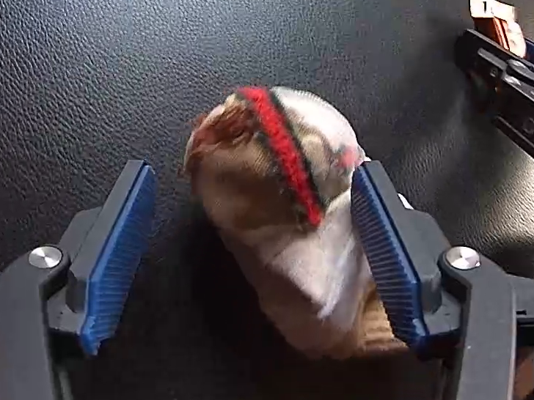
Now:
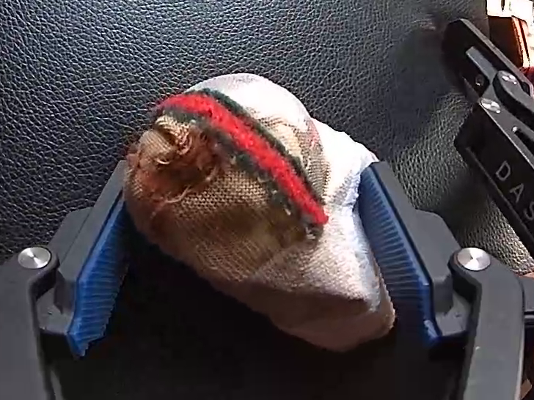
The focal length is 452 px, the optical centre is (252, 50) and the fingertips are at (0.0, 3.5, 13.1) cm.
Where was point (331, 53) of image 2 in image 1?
[343, 64]
